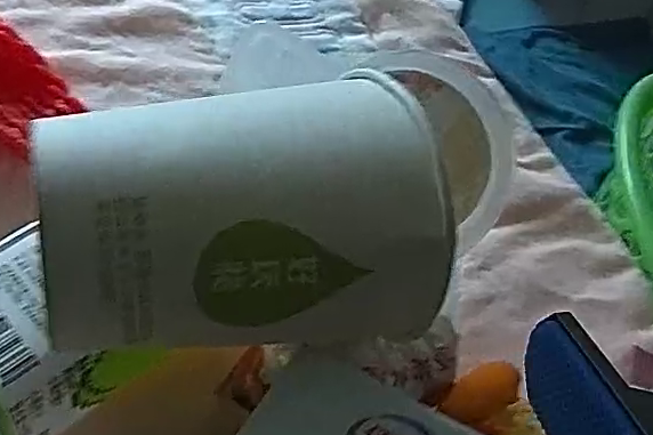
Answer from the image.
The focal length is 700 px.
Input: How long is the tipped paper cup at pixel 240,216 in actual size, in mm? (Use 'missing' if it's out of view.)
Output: ~85mm
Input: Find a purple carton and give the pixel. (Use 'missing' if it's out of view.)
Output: missing
